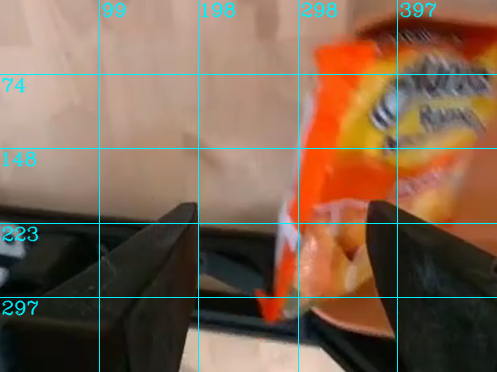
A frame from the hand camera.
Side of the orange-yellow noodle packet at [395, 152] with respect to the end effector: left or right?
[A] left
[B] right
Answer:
B
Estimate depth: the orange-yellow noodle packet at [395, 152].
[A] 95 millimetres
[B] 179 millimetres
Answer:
B
